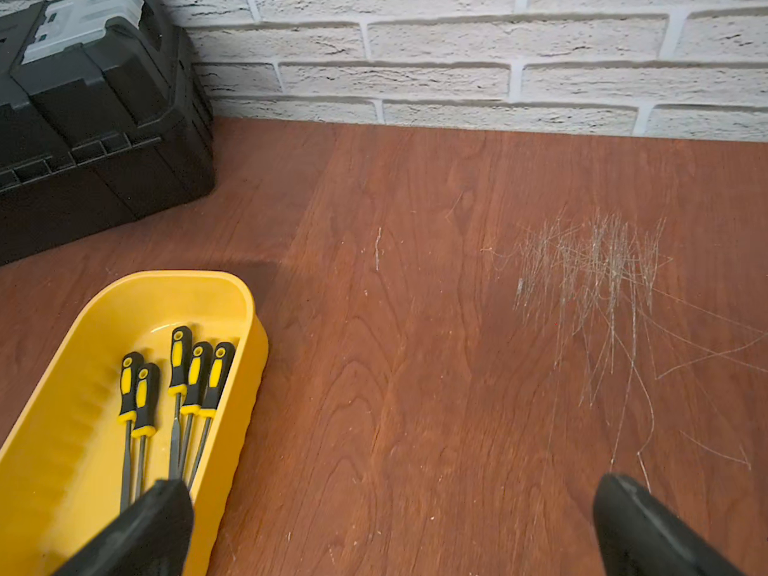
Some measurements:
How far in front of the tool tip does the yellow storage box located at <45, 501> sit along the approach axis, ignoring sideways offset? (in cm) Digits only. 15.3
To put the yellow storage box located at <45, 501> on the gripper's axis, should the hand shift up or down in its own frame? down
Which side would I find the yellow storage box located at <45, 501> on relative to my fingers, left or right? left
